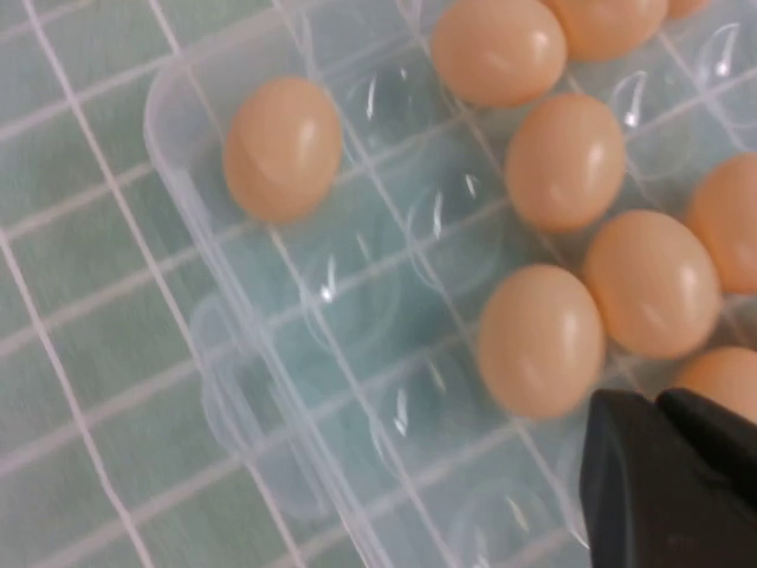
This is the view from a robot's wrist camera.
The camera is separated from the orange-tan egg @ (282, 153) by 10 inches.
